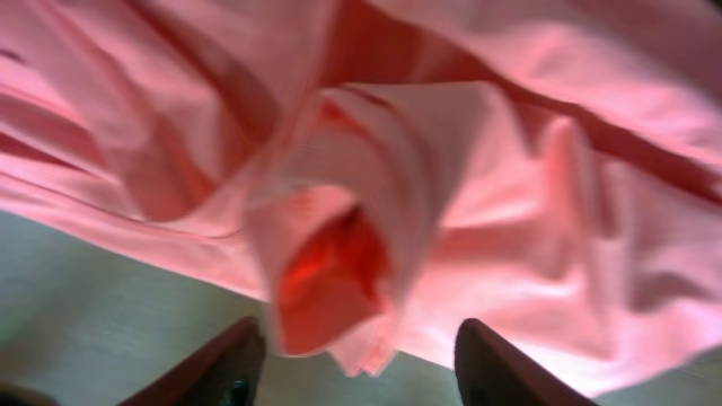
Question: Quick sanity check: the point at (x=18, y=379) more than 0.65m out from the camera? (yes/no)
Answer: no

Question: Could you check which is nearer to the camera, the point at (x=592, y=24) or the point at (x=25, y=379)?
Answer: the point at (x=592, y=24)

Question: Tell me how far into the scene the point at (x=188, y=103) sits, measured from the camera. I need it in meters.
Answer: 0.134m

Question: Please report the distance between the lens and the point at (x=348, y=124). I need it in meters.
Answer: 0.118m

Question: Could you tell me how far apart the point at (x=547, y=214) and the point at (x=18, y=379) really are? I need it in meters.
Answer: 0.431m

